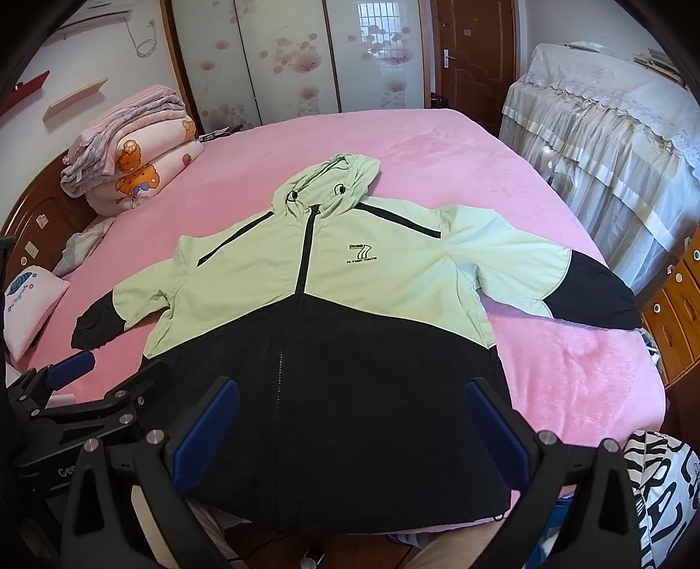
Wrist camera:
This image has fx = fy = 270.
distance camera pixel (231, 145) roughly 114.0 cm
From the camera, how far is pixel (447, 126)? roughly 92.5 cm
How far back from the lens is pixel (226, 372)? roughly 31.5 cm
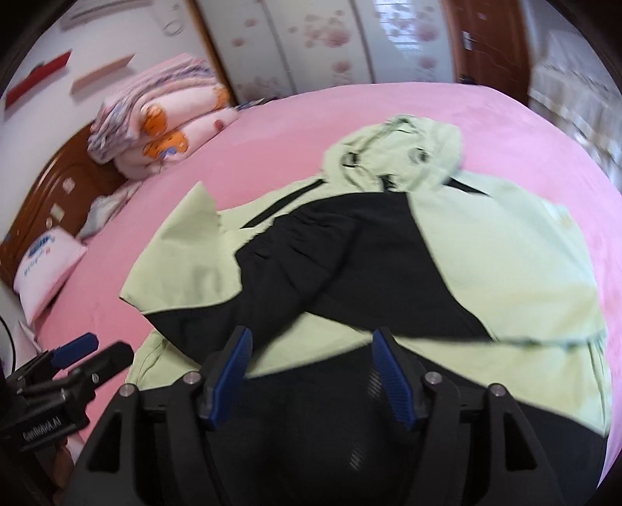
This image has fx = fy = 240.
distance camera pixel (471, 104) roughly 55.3 cm
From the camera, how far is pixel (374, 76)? roughly 139.1 cm
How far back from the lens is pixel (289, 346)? roughly 20.2 cm
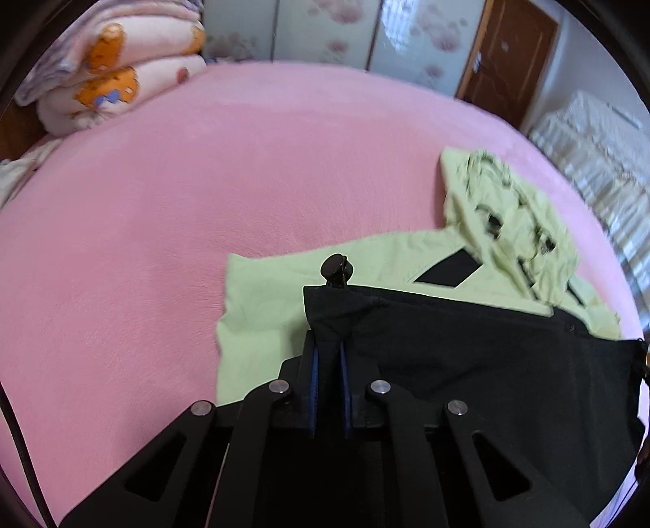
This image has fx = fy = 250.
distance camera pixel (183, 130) roughly 31.8 cm
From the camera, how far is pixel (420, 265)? roughly 16.4 cm
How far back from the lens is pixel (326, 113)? roughly 40.3 cm
